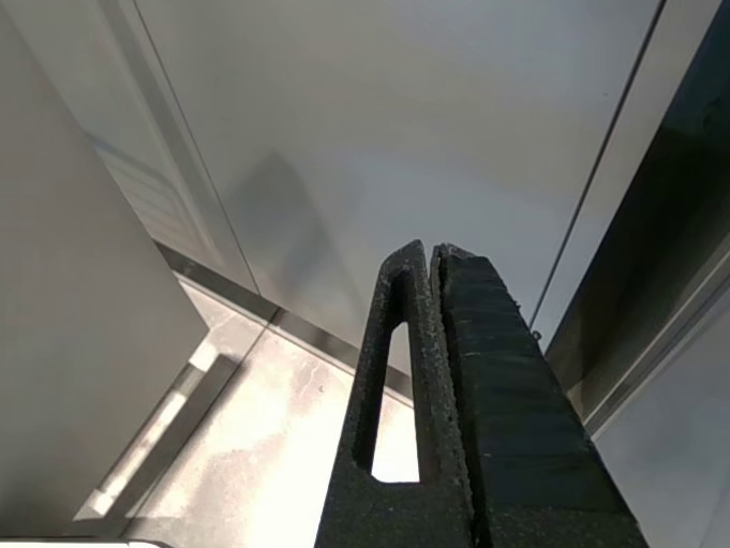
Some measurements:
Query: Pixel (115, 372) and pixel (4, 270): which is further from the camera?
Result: pixel (115, 372)
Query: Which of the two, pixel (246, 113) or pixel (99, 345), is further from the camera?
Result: pixel (99, 345)
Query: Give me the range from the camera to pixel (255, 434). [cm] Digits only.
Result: 87.8
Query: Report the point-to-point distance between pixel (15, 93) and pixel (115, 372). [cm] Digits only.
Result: 36.9
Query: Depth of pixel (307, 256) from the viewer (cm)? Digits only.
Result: 67.5
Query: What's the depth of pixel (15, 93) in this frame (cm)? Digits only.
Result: 46.9
